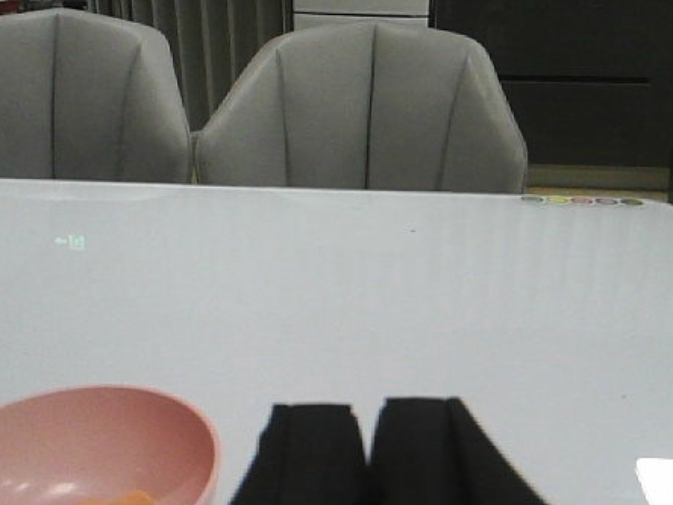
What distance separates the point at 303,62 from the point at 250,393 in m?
0.76

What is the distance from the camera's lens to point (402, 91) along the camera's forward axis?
1.12 metres

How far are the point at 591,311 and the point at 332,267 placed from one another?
22.4 cm

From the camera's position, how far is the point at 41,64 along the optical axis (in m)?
1.18

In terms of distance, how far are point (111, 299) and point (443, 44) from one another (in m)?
0.71

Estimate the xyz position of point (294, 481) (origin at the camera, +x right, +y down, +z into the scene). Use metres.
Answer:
(-0.005, 0.029, 0.095)

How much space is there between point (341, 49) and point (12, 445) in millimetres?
908

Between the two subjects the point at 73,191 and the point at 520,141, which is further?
the point at 520,141

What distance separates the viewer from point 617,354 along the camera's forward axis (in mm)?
533

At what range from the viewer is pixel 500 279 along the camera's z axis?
65.1cm

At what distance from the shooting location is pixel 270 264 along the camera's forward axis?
2.215ft

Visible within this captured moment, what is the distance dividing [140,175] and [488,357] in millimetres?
739

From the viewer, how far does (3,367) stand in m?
0.51

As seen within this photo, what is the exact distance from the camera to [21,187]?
0.88m

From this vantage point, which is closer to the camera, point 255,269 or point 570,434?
point 570,434

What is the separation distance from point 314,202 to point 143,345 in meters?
0.34

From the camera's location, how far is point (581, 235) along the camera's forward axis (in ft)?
2.45

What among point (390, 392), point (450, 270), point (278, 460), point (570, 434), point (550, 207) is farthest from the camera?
point (550, 207)

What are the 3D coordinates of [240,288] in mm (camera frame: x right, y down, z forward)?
(-81, 31, 628)

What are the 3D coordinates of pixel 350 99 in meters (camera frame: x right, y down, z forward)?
(0.022, -0.235, 1.148)

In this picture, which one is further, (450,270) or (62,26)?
(62,26)

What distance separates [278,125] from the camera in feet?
3.71

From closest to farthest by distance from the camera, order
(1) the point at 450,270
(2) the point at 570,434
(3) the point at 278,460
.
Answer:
(3) the point at 278,460
(2) the point at 570,434
(1) the point at 450,270
